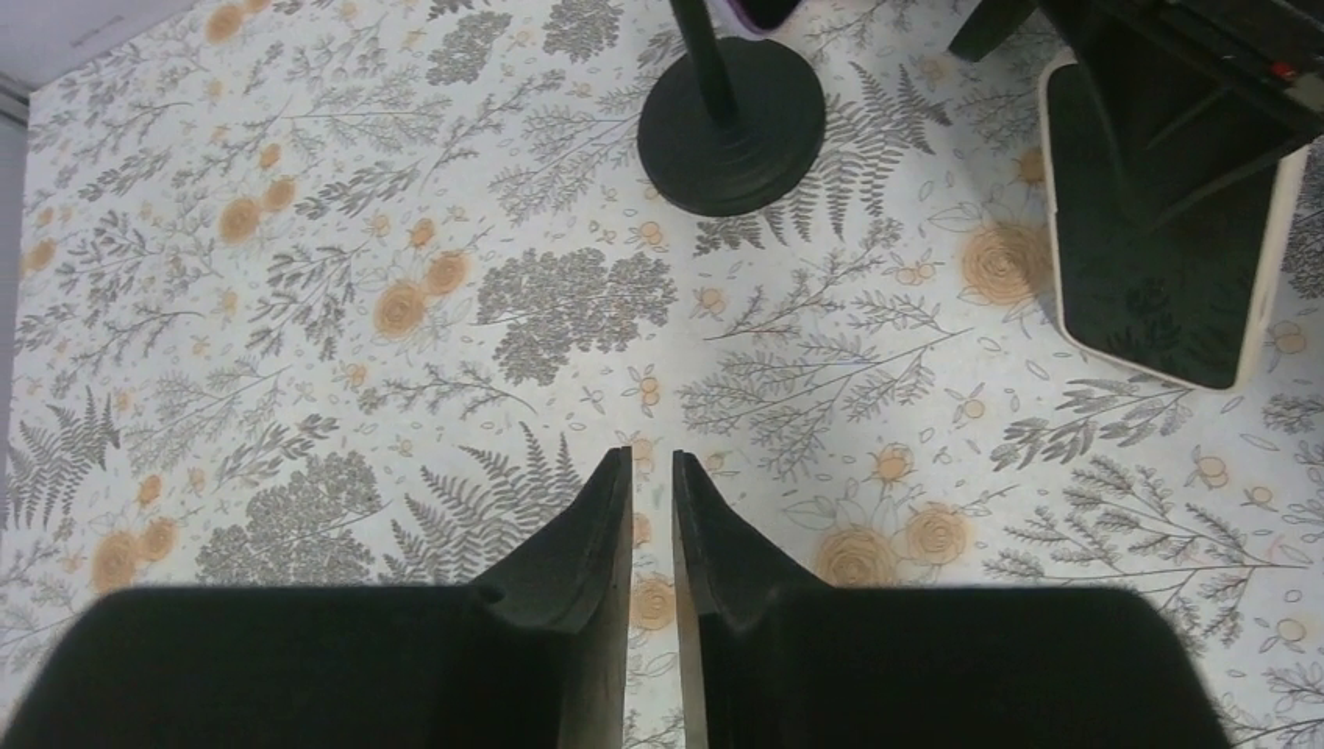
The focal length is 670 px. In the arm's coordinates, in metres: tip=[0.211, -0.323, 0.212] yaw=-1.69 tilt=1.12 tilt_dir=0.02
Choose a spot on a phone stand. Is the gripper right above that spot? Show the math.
Phone stand: pixel (733, 117)
Spot straight below the gripper: (776, 505)
Error right in the picture ≈ -0.015 m
Error up in the picture ≈ 0.216 m
Picture right, in the arm's axes = (cos(yaw), sin(yaw)) = (cos(-1.69), sin(-1.69)) = (-0.119, -0.993)
Picture up, in the arm's axes = (-sin(yaw), cos(yaw)) = (0.993, -0.119)
Move = error right × picture right + error up × picture up = -0.015 × (-0.119, -0.993) + 0.216 × (0.993, -0.119) = (0.216, -0.011) m
Target = tip + move = (0.211, -0.323) + (0.216, -0.011) = (0.427, -0.334) m
Distance to move = √(0.216² + (-0.011)²) = 0.216 m
Lined up (within 0.02 m)? 0.216 ≥ 0.02, so no
